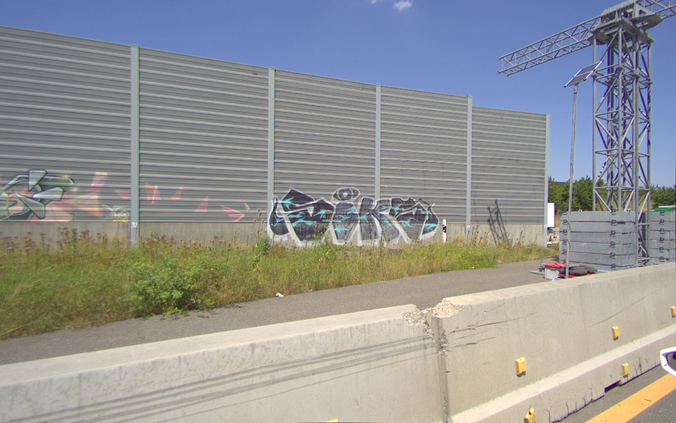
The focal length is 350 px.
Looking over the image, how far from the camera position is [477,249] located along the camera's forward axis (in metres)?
12.0

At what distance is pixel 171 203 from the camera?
10.6m

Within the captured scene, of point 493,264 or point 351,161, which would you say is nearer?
point 493,264

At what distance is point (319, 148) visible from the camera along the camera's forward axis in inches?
483

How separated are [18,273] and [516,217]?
52.5 ft

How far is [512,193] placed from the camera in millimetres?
14888

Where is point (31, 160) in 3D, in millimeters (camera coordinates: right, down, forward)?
(-8380, -1393, 9397)

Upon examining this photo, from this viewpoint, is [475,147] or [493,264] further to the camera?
[475,147]

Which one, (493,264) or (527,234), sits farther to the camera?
(527,234)

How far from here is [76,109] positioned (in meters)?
9.72

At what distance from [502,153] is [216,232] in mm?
11820

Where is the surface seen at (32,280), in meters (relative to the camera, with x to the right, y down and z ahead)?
(-4.28, 0.88, 4.83)

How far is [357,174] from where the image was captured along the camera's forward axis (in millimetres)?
12813

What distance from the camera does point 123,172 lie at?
33.1ft

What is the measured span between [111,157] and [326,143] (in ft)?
21.6

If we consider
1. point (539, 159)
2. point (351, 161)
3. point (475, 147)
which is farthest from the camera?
point (539, 159)

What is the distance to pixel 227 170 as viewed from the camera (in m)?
11.1

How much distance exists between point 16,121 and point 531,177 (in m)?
18.0

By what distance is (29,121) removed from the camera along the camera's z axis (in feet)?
30.7

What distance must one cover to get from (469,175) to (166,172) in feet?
36.7

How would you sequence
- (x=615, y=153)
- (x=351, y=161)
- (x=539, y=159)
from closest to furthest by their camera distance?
(x=615, y=153)
(x=351, y=161)
(x=539, y=159)

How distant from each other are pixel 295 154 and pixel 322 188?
4.83 feet

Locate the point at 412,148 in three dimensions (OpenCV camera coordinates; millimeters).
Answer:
(2799, -2455, 13460)
